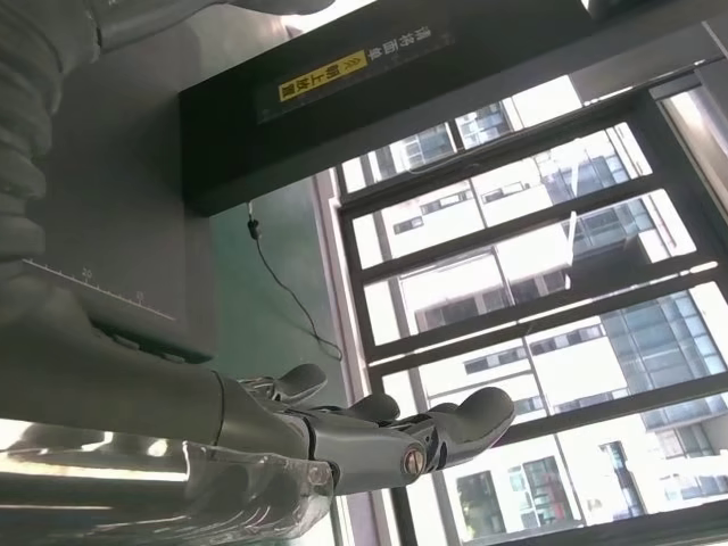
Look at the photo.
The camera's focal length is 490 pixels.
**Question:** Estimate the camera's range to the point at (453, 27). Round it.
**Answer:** 45 cm

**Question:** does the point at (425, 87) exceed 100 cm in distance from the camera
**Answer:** no

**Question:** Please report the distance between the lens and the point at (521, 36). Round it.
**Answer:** 42 cm

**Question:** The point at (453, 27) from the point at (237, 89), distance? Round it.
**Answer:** 24 cm

